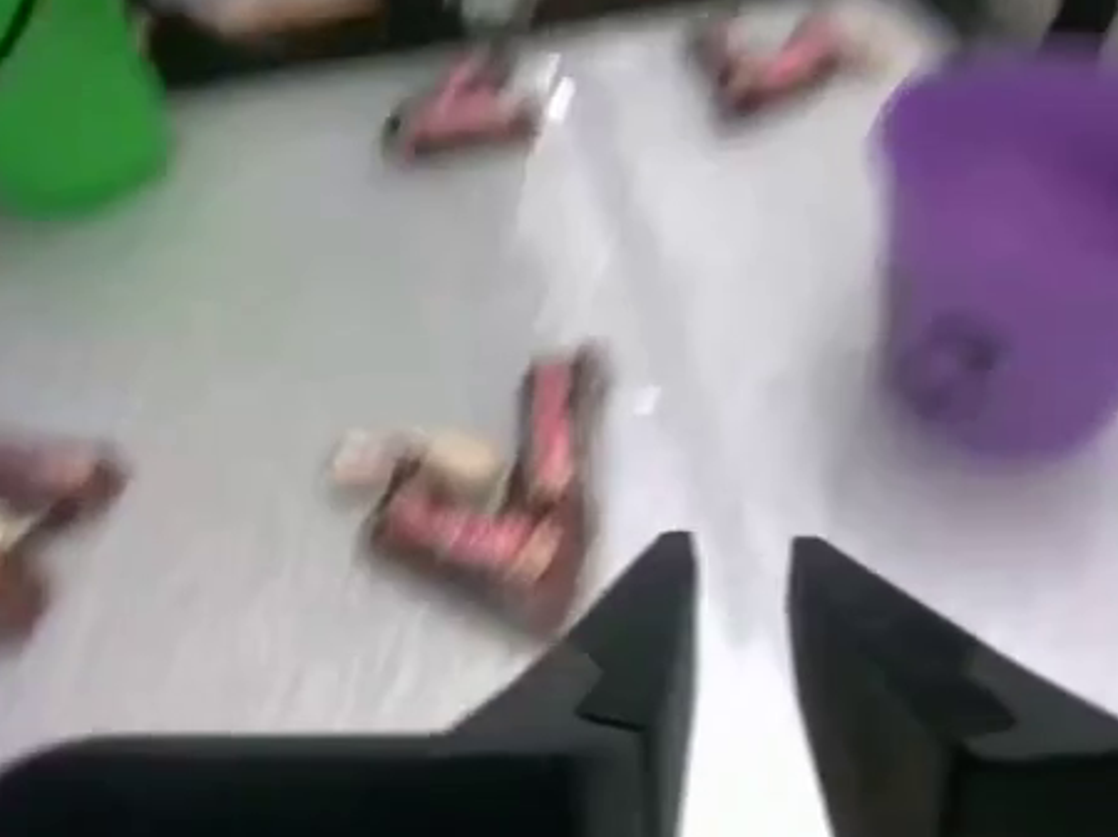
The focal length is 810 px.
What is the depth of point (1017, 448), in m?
0.338
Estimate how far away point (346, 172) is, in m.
0.513
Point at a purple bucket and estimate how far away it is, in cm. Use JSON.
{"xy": [1096, 187], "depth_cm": 35.7}
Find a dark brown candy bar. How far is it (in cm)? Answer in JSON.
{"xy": [58, 475], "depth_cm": 34.1}
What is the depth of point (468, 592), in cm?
31.8
